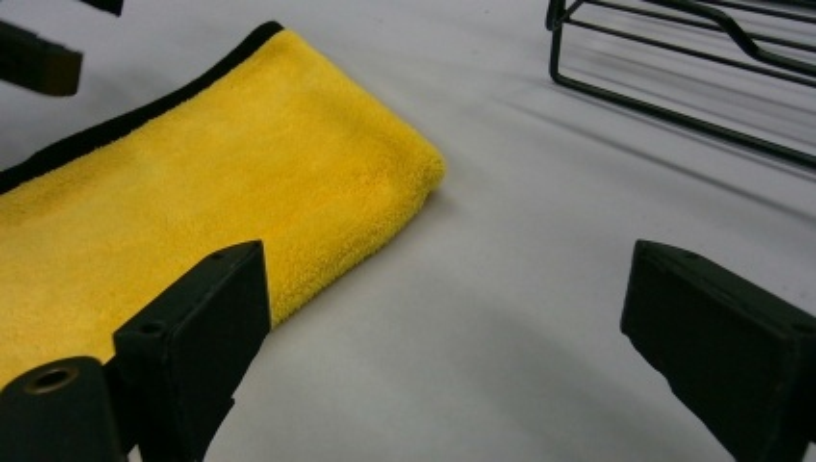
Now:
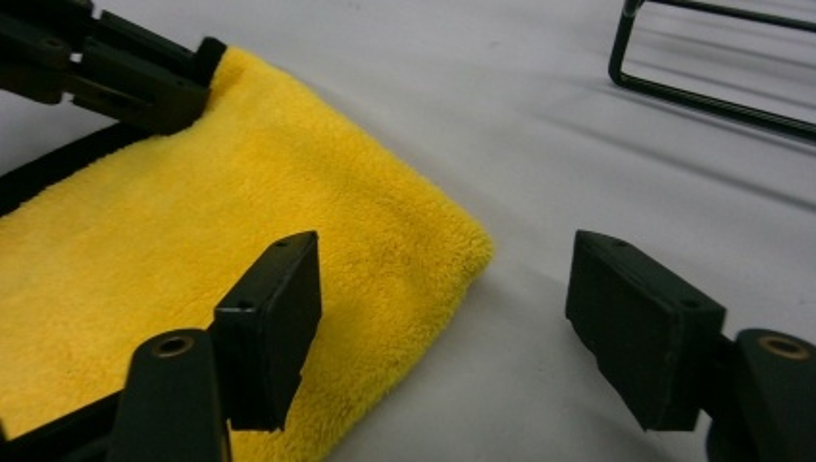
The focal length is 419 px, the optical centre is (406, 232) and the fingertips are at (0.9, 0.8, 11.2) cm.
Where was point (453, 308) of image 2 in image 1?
[416, 203]
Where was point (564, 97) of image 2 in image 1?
[518, 89]
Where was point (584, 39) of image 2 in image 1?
[539, 51]
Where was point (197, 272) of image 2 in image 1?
[252, 176]
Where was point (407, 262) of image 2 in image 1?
[391, 175]
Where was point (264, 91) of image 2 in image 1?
[307, 66]
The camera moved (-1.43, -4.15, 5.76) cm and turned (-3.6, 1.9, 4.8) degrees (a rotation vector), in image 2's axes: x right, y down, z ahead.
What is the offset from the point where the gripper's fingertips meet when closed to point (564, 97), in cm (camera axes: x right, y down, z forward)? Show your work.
In image 1: (518, 89)
Lens distortion: small
Without the rotation = (518, 89) rotated by (3.6, -1.9, -4.8) degrees = (492, 52)
Shift in x = 492 - 564 = -72 px
Pixels from centre = 492 - 406 = 86 px
Depth = (focal length * move right - pixels from centre * move ahead) / shift = (419 * (-1.43) - 86 * 5.76) / (-72) = (-599.17 - 495.36) / (-72) = -1094.53 / (-72) = 15.2 cm
Right of the camera = (x - centre x) * depth / focal length = (564 - 406) * 15.2 / 419 = 5.7 cm
Down from the camera = (y - centre y) * depth / focal length = (97 - 232) * 15.2 / 419 = -4.9 cm
Offset = (right, down, depth) - fingertips = (5.7, -4.9, 15.2) - (0.9, 0.8, 11.2) = (4.8, -5.7, 4.0) cm
Between the fingers? no
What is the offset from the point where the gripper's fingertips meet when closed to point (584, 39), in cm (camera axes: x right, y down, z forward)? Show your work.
In image 1: (539, 51)
Lens distortion: small
Without the rotation = (539, 51) rotated by (3.6, -1.9, -4.8) degrees = (511, 10)
Shift in x = 511 - 584 = -73 px
Pixels from centre = 511 - 406 = 105 px
Depth = (focal length * move right - pixels from centre * move ahead) / shift = (419 * (-1.43) - 105 * 5.76) / (-73) = (-599.17 - 604.8) / (-73) = -1203.97 / (-73) = 16.5 cm
Right of the camera = (x - centre x) * depth / focal length = (584 - 406) * 16.5 / 419 = 7.0 cm
Down from the camera = (y - centre y) * depth / focal length = (39 - 232) * 16.5 / 419 = -7.6 cm
Offset = (right, down, depth) - fingertips = (7.0, -7.6, 16.5) - (0.9, 0.8, 11.2) = (6.1, -8.4, 5.3) cm
Between the fingers? no
